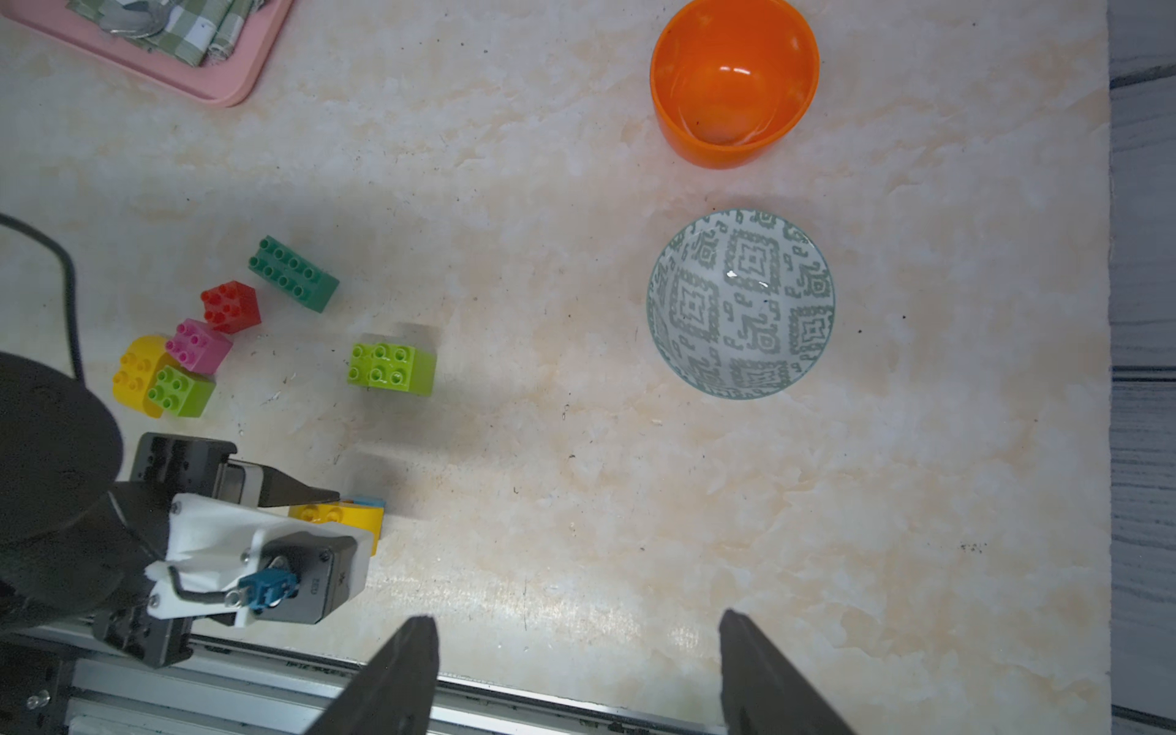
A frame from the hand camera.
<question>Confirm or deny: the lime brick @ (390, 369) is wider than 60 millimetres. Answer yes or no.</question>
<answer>No</answer>
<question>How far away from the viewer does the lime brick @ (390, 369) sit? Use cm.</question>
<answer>30.8 centimetres</answer>
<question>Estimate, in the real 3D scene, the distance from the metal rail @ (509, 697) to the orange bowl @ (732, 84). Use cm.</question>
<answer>46.1 centimetres</answer>
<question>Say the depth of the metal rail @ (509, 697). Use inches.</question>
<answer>12.4 inches</answer>
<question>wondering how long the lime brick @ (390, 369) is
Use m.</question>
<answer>0.064 metres</answer>
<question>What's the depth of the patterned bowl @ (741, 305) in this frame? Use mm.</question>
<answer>298 millimetres</answer>
